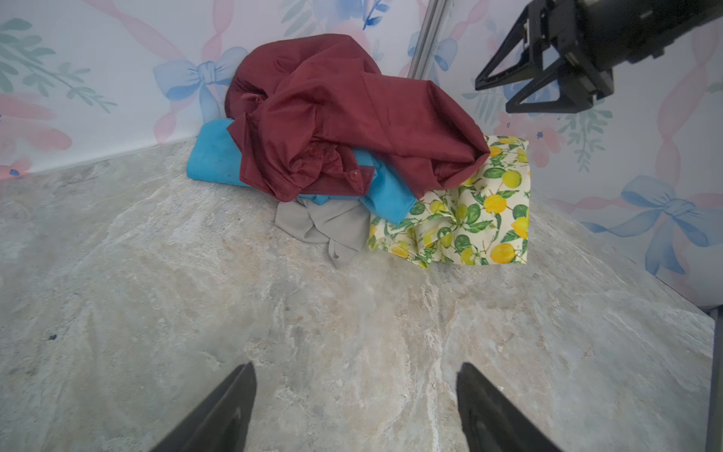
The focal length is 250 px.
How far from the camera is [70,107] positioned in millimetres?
326

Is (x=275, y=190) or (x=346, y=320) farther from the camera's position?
(x=275, y=190)

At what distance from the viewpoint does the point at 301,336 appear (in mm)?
265

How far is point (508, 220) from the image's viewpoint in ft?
0.91

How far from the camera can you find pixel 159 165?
366 millimetres

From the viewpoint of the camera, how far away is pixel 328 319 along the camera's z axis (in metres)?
0.28

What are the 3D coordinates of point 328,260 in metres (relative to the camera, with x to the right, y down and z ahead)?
(-0.035, 0.034, 0.324)

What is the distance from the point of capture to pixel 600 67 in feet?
0.77

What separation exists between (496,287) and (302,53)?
0.47 meters

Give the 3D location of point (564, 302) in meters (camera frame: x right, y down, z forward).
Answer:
(0.294, 0.093, 0.355)

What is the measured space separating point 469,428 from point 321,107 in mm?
295

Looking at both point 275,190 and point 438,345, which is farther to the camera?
point 275,190

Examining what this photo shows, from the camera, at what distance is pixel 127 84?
0.35 metres

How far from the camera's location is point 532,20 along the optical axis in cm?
24.2

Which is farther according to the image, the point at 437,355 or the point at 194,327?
the point at 437,355

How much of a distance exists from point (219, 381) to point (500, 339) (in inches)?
12.09

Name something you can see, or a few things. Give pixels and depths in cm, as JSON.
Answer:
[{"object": "turquoise cloth", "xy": [211, 156], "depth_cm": 37.6}]

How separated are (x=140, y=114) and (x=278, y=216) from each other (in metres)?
0.26
